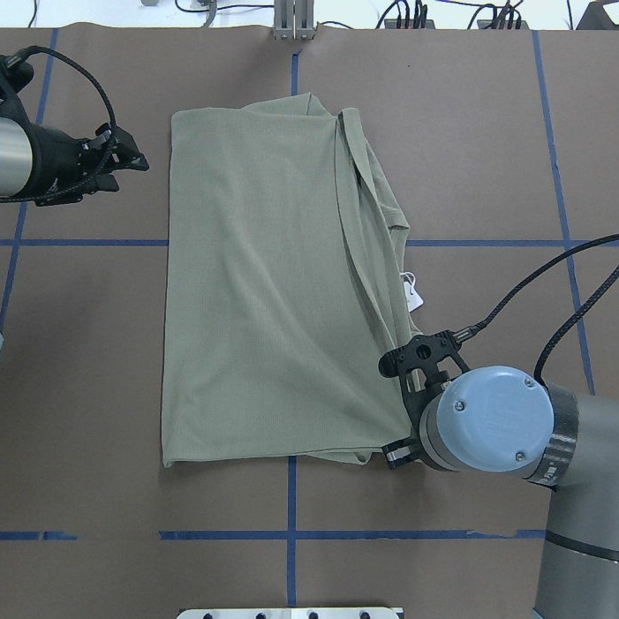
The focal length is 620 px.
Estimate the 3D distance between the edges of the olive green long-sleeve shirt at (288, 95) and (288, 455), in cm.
55.8
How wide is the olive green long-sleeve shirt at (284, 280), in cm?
33.6
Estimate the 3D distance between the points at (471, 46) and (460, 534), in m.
0.774
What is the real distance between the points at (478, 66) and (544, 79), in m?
0.109
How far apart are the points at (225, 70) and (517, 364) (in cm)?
65.4
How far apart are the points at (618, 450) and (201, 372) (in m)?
0.520
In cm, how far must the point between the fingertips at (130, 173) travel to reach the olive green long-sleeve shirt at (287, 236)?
23.4
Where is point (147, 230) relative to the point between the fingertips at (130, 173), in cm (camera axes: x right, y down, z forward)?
-1.1, 5.3, 12.8
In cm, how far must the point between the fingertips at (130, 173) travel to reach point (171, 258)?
14.5
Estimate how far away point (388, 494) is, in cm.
77.5
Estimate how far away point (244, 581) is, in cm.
73.8
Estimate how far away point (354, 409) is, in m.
0.791
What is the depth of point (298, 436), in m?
0.785
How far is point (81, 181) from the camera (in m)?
0.651
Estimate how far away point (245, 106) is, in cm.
94.6
